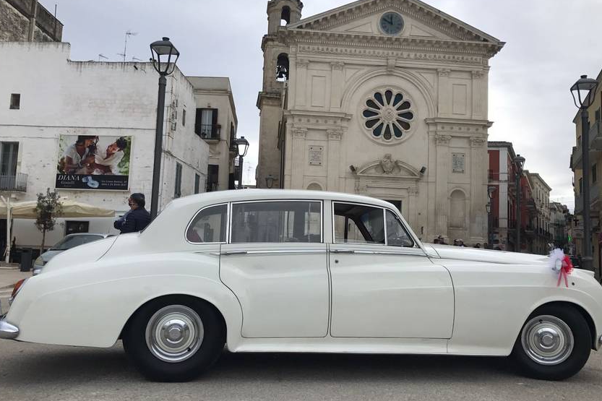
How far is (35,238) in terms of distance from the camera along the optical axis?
26.6m

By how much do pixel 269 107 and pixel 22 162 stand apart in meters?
22.6

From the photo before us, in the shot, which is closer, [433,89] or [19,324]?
[19,324]

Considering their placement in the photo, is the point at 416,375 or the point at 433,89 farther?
the point at 433,89

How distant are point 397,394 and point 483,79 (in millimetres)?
32570

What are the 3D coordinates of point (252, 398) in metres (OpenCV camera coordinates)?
(-0.34, 1.41, 3.99)

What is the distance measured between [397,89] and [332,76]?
405 centimetres

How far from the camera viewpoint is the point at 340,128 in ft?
109

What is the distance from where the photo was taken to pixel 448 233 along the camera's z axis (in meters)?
32.4

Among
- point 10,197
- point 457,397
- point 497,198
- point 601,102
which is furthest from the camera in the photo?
point 497,198

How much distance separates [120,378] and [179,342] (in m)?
0.63

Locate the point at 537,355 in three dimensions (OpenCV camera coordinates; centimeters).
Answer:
(202, 132, 473)

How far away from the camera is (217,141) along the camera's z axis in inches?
1598

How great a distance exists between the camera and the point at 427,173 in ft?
109

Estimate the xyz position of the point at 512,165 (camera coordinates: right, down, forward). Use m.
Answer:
(23.27, -3.90, 61.28)

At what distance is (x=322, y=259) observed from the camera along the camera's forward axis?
15.1 ft

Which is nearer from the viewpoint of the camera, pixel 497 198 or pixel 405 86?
pixel 405 86

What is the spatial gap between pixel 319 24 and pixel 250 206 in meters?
30.7

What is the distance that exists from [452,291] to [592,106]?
32.1m

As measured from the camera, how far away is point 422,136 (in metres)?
33.8

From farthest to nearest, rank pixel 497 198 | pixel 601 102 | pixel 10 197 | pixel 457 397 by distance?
1. pixel 497 198
2. pixel 601 102
3. pixel 10 197
4. pixel 457 397

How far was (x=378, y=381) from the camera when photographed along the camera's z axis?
180 inches

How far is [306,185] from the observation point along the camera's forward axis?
107 ft
